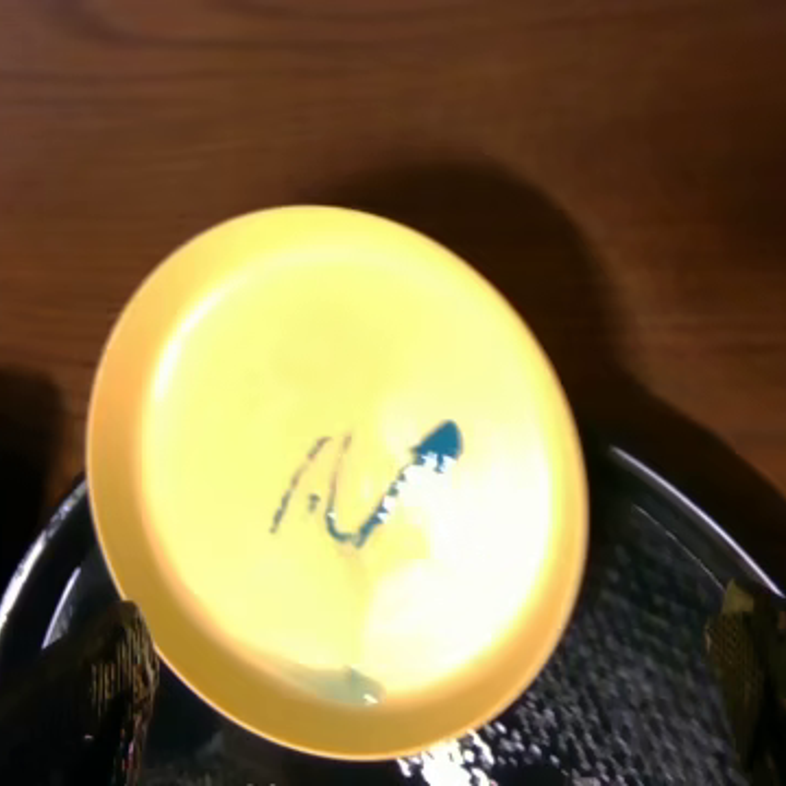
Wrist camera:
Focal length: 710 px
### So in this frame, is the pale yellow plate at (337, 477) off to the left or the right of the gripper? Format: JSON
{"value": "left"}

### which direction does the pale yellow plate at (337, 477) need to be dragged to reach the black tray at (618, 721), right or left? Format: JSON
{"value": "right"}

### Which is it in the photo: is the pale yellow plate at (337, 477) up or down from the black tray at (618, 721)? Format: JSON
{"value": "up"}

